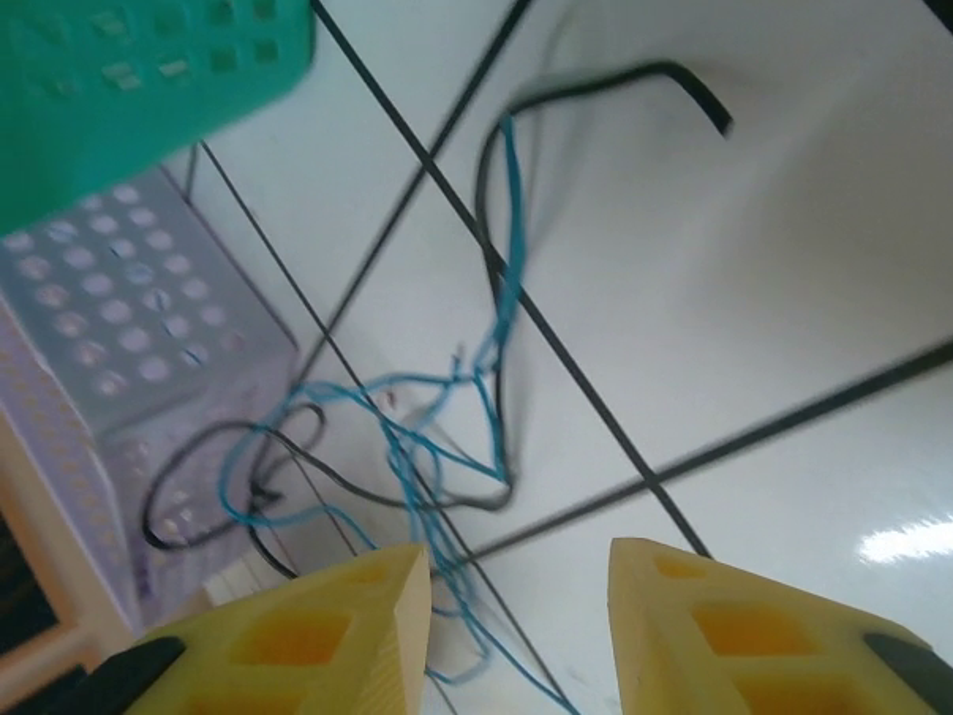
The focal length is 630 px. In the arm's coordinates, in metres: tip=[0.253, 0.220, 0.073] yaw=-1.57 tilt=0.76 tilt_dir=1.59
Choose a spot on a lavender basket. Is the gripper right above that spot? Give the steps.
Lavender basket: at (128, 320)
Going straight down, the gripper lands at: (717, 403)
Error right in the image ≈ -0.202 m
Error up in the image ≈ -0.023 m, ignoring height (the point only appears above the landing spot because of the viewpoint)
Image right, in the arm's axes = (cos(yaw), sin(yaw)) = (cos(-1.57), sin(-1.57)) = (0.001, -1.000)
Image up, in the arm's axes = (-sin(yaw), cos(yaw)) = (1.000, 0.001)
Move = error right × image right + error up × image up = -0.202 × (0.001, -1.000) + (-0.023) × (1.000, 0.001) = (-0.023, 0.202) m
New position = tip + move = (0.253, 0.220) + (-0.023, 0.202) = (0.230, 0.422) m
Distance to move = √((-0.023)² + 0.202²) = 0.203 m
Lined up (within 0.02 m)? 0.203 ≥ 0.02, so no
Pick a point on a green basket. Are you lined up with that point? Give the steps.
Green basket: at (144, 67)
Going straight down, the gripper lands at: (717, 403)
Error right in the image ≈ -0.113 m
Error up in the image ≈ 0.066 m
Image right, in the arm's axes = (cos(yaw), sin(yaw)) = (cos(-1.57), sin(-1.57)) = (0.001, -1.000)
Image up, in the arm's axes = (-sin(yaw), cos(yaw)) = (1.000, 0.001)
Move = error right × image right + error up × image up = -0.113 × (0.001, -1.000) + 0.066 × (1.000, 0.001) = (0.066, 0.113) m
New position = tip + move = (0.253, 0.220) + (0.066, 0.113) = (0.319, 0.333) m
Distance to move = √(0.066² + 0.113²) = 0.131 m
Lined up (within 0.02 m)? 0.131 ≥ 0.02, so no
